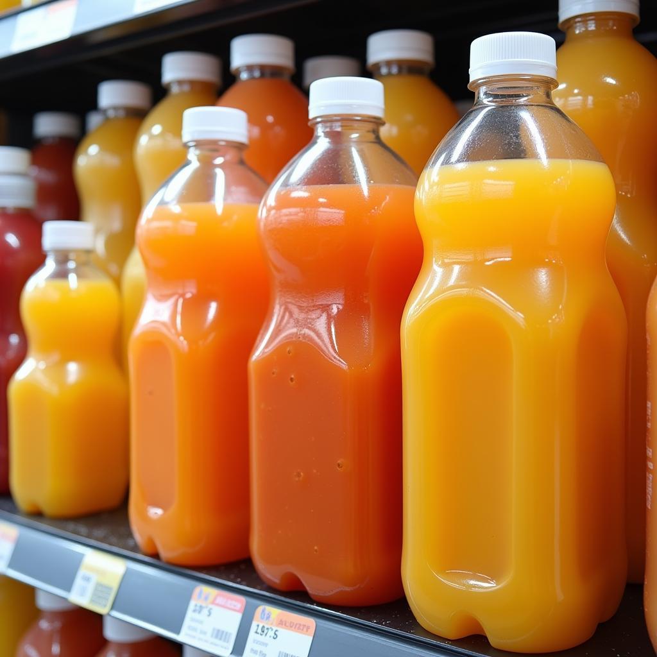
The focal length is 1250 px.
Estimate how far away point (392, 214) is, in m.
0.622
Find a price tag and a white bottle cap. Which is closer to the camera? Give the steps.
Price tag: at (97, 581), depth ≈ 69.7 cm
White bottle cap: at (513, 55), depth ≈ 55.9 cm
Compare the depths: 55.9 < 69.7
Closer: white bottle cap
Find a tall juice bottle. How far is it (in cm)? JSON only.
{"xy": [512, 367], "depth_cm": 55.3}
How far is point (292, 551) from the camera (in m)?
0.624
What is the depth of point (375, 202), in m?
0.618
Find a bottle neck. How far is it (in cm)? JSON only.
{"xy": [513, 90], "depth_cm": 58.0}
